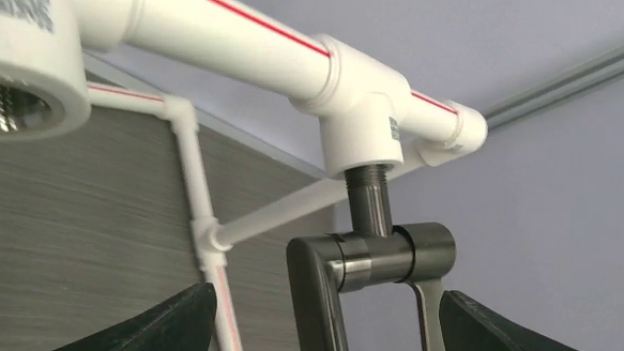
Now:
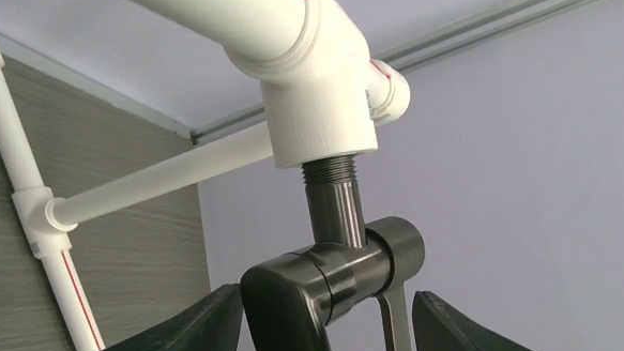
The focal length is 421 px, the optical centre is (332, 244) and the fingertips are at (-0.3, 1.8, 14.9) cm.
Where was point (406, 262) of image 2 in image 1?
[429, 256]
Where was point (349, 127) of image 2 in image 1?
[371, 143]
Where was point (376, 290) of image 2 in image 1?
[399, 275]
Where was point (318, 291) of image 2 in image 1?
[332, 260]
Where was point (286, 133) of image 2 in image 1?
[328, 149]
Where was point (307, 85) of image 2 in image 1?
[341, 115]
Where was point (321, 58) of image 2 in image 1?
[344, 98]
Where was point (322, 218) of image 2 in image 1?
[356, 213]
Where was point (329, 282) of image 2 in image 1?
[345, 256]
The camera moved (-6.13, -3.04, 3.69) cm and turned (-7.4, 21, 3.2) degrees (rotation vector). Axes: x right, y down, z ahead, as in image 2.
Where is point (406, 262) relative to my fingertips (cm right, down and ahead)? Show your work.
In image 1: (429, 256)
Lens distortion: small
Corrected for the turn = (429, 256) rotated by (7.4, -21, -3.2) degrees = (272, 200)
Parallax in x = 272 − 406 = -134 px
Pixels from centre = 272 − 332 = -60 px
Depth = (focal length × move right − pixels from centre × move ahead) ÷ parallax = (421 × (-6.13) − (-60) × 3.69) ÷ (-134) = (-2580.73 − (-221.4)) ÷ (-134) = -2359.33 ÷ (-134) = 17.6 cm
Right of the camera = (x − centre x) × depth ÷ focal length = (406 − 332) × 17.6 ÷ 421 = 3.1 cm
Down from the camera = (y − centre y) × depth ÷ focal length = (262 − 244) × 17.6 ÷ 421 = 0.8 cm
Offset = (right, down, depth) − fingertips = (3.1, 0.8, 17.6) − (-0.3, 1.8, 14.9) = (3.4, -1.0, 2.7) cm
Would closing now pinch that exact spot? no
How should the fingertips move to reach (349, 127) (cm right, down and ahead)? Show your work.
In image 1: (371, 143)
Lens distortion: small
Corrected for the turn = (371, 143) rotated by (7.4, -21, -3.2) degrees = (204, 80)
Parallax in x = 204 − 349 = -145 px
Pixels from centre = 204 − 332 = -128 px
Depth = (focal length × move right − pixels from centre × move ahead) ÷ parallax = (421 × (-6.13) − (-128) × 3.69) ÷ (-145) = (-2580.73 − (-472.32)) ÷ (-145) = -2108.41 ÷ (-145) = 14.5 cm
Right of the camera = (x − centre x) × depth ÷ focal length = (349 − 332) × 14.5 ÷ 421 = 0.6 cm
Down from the camera = (y − centre y) × depth ÷ focal length = (127 − 244) × 14.5 ÷ 421 = -4.0 cm
Offset = (right, down, depth) − fingertips = (0.6, -4.0, 14.5) − (-0.3, 1.8, 14.9) = (0.9, -5.8, -0.4) cm
Would closing now pinch that exact spot? no
